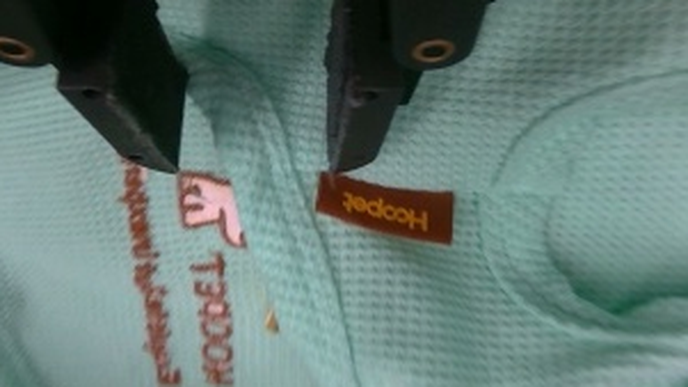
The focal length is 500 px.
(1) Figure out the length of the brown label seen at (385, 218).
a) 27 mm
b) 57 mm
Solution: a)
